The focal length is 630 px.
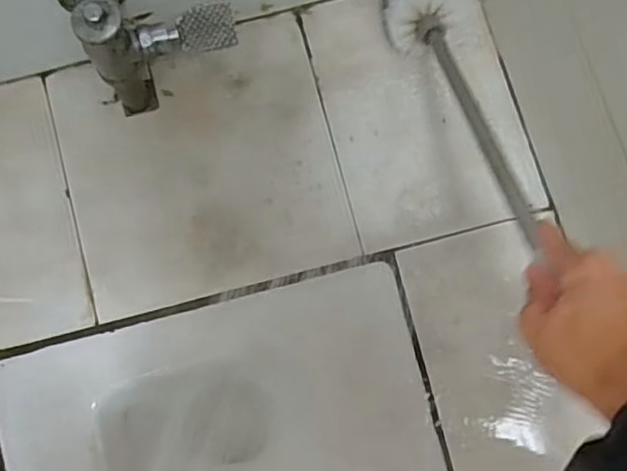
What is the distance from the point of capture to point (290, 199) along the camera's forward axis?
2.303 ft

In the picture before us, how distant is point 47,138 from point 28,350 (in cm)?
23.7

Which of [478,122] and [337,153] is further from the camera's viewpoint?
[337,153]

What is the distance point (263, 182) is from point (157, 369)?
237 millimetres

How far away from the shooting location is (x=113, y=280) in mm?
682

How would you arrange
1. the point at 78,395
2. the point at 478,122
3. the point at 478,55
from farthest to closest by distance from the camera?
the point at 478,55
the point at 78,395
the point at 478,122

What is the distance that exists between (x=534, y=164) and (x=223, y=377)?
42.3cm

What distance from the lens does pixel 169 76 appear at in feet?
2.36

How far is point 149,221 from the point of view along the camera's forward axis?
690 mm

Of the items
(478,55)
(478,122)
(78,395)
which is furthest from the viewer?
(478,55)

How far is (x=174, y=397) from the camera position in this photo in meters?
0.69

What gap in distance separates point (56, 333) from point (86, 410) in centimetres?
9.0

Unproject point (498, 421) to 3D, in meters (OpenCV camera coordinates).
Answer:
(0.196, 0.199, 0.675)

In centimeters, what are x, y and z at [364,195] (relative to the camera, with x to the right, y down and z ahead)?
(5.7, -4.4, 71.0)

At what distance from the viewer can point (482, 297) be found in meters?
0.70

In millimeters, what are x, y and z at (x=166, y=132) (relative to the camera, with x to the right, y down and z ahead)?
(-166, -117, 708)

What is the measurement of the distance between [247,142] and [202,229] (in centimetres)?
11.0

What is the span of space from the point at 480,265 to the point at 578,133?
16.9 cm

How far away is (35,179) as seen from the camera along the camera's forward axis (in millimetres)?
692

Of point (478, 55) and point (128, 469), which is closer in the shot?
point (128, 469)

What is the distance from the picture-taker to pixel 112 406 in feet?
2.17

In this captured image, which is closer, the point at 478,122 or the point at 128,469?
the point at 478,122

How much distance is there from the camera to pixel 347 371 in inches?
26.87
